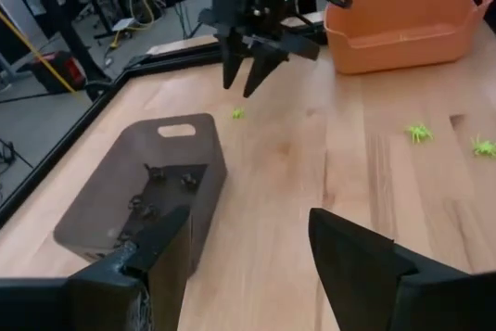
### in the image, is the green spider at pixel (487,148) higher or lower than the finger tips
The green spider at pixel (487,148) is higher in the image.

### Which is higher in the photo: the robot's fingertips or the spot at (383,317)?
In the photo, the robot's fingertips appear higher than the spot at (383,317).

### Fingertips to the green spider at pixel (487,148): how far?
Distance from the fingertips to the green spider at pixel (487,148): 0.341 m.

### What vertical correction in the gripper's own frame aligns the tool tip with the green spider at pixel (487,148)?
Go 0.030 m down.

